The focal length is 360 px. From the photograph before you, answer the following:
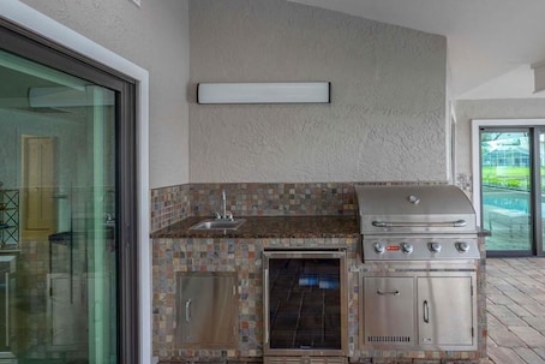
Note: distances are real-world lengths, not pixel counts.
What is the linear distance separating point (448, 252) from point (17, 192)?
97.2 inches

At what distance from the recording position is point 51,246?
189 cm

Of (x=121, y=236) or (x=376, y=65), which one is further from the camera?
(x=376, y=65)

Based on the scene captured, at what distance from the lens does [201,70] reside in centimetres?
337

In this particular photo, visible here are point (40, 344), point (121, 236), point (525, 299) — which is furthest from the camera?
point (525, 299)

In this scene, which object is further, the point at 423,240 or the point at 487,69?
the point at 487,69

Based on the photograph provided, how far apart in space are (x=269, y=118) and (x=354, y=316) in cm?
179

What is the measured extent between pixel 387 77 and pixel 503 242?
4.00 metres

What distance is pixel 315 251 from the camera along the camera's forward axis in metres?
2.52

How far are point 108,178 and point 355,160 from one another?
1950mm

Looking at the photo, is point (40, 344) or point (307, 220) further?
point (307, 220)

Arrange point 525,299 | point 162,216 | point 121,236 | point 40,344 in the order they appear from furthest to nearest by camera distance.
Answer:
1. point 525,299
2. point 162,216
3. point 121,236
4. point 40,344

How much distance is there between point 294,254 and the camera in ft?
8.30

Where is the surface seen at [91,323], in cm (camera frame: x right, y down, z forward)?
(-102, 81, 222)

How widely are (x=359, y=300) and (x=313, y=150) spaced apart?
135 cm

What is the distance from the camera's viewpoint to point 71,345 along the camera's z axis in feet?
6.81

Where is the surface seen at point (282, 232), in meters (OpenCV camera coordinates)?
(0.08, 0.35, 2.60)

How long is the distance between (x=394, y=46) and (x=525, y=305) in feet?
9.46

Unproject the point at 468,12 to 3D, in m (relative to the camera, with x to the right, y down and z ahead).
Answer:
(1.50, -1.29, 2.61)

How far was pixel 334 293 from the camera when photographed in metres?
2.52

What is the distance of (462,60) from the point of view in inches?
142

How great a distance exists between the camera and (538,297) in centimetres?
371

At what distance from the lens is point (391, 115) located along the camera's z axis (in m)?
3.13
